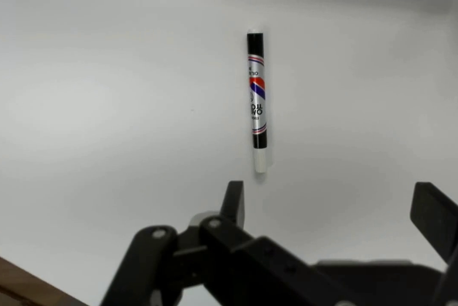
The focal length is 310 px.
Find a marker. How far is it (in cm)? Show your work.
Pixel: (255, 37)
Edge pixels: (254, 31), (261, 172)
Size in the image = √((261 − 254)² + (172 − 31)²) = 141 px
Actual size ≈ 14.6 cm
Depth = focal length × actual size ÷ size in the image = 310 × 14.6 ÷ 141 = 32.1 cm
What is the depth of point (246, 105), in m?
0.334
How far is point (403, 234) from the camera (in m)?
0.403
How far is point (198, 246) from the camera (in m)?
0.113
